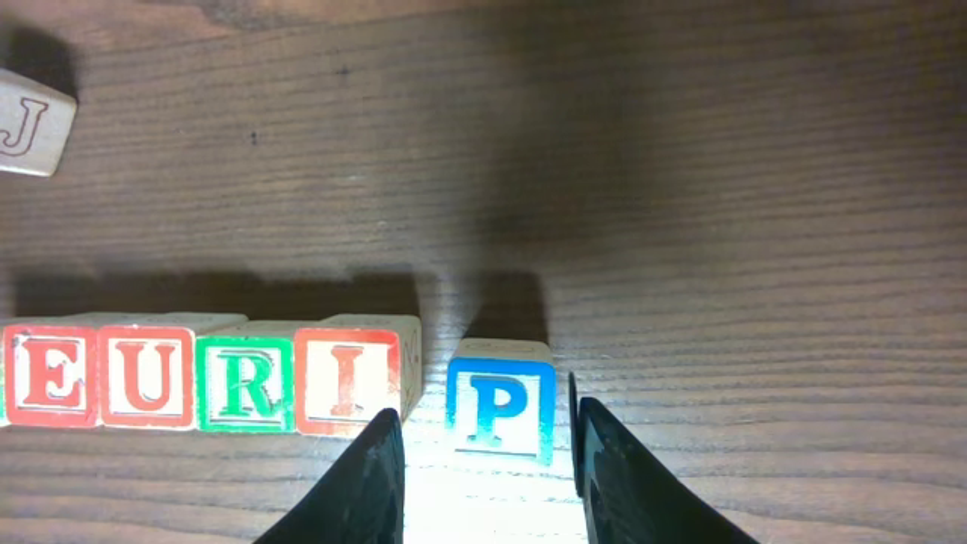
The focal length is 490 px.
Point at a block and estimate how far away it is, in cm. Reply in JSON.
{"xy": [502, 378], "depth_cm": 13.1}
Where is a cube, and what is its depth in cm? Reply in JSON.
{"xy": [145, 346], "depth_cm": 14.1}
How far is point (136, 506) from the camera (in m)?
0.176
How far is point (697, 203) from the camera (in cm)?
15.6
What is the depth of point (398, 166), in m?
0.163
